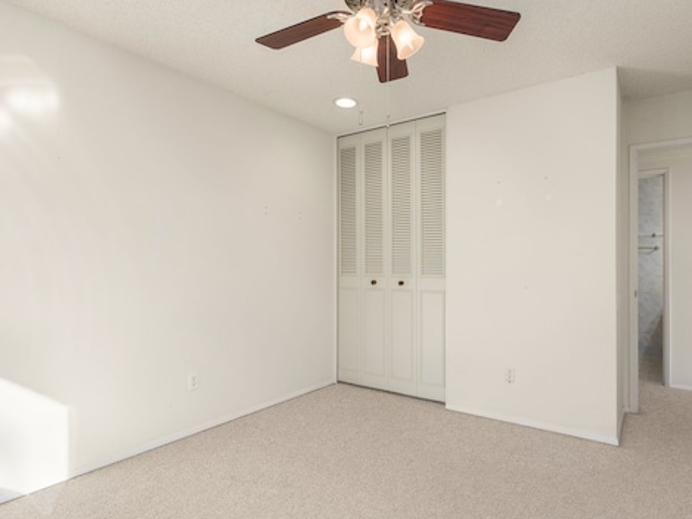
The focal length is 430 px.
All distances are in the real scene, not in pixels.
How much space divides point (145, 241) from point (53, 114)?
0.79m

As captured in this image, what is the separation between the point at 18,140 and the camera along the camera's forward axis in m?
2.30

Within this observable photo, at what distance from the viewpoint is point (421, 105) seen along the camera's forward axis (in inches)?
131

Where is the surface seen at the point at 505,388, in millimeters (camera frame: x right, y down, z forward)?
(1171, 942, 2987)

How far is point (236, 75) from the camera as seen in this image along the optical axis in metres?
2.96

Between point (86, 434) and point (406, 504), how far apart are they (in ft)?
5.83

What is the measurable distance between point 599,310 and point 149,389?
9.46 ft

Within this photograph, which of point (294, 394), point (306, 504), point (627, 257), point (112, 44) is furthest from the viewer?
point (294, 394)

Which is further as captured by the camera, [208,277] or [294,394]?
[294,394]

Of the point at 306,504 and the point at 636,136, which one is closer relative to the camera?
the point at 306,504

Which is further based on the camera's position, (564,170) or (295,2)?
(564,170)

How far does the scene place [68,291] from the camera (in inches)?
96.7

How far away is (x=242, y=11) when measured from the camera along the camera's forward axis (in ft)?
7.20

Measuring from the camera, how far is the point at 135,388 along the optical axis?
2.72 metres

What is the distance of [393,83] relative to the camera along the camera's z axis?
293 centimetres

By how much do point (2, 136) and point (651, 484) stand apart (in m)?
3.64

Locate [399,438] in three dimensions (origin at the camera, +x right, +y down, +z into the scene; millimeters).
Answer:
(361, 1174, 2757)

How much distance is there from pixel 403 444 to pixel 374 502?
2.23ft

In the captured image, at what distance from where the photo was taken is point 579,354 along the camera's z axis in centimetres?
267

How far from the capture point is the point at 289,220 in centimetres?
375

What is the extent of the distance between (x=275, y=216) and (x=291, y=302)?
75cm

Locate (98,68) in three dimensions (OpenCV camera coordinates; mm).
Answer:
(-1366, -1069, 2579)

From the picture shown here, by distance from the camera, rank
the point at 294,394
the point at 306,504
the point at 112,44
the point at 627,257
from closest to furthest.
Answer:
1. the point at 306,504
2. the point at 112,44
3. the point at 627,257
4. the point at 294,394
